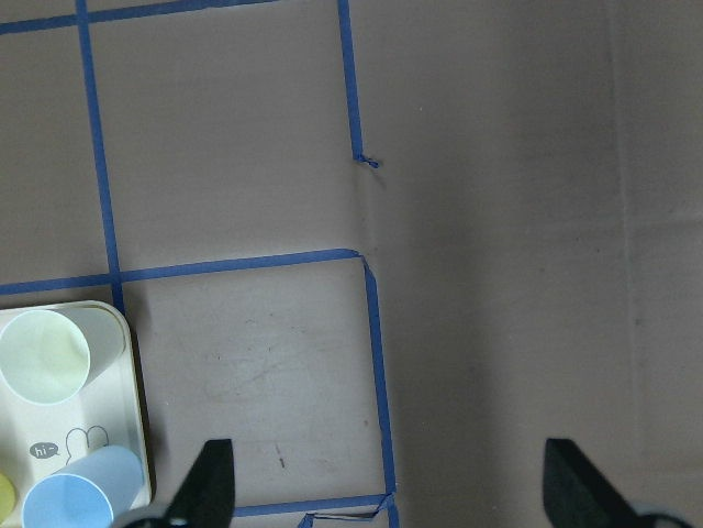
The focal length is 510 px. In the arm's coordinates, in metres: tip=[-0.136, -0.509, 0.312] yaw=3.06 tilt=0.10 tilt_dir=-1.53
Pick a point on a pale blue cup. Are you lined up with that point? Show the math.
Pale blue cup: at (62, 497)
Where the gripper would land: (374, 321)
Gap right in the image ≈ -0.285 m
Gap up in the image ≈ -0.149 m
Image right, in the arm's axes = (cos(yaw), sin(yaw)) = (cos(3.06), sin(3.06)) = (-0.997, 0.082)
Image up, in the arm's axes = (-sin(yaw), cos(yaw)) = (-0.082, -0.997)
Move = gap right * image right + gap up * image up = -0.285 * (-0.997, 0.082) + (-0.149) * (-0.082, -0.997) = (0.296, 0.125) m
New position = tip + move = (-0.136, -0.509) + (0.296, 0.125) = (0.160, -0.384) m
Distance to move = sqrt(0.296^2 + 0.125^2) = 0.321 m
Lined up (within 0.02 m)? 0.321 >= 0.02, so no
